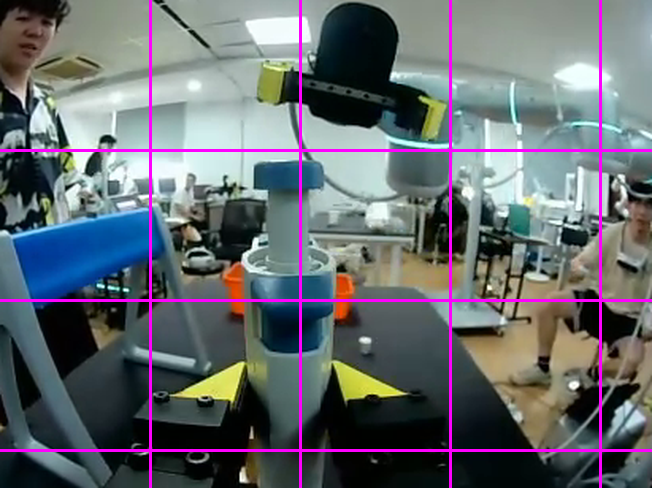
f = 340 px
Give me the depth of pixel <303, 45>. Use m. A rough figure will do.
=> 3.4 metres
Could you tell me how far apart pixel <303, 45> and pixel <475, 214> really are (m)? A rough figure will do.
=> 2.7 metres
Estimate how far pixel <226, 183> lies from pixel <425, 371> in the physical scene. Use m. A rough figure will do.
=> 4.6 metres
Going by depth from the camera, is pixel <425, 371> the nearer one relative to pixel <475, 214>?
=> yes
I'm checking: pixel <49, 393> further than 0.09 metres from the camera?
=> yes
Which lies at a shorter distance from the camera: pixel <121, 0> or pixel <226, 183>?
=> pixel <121, 0>
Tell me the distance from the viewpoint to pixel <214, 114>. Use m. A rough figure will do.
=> 5.3 metres
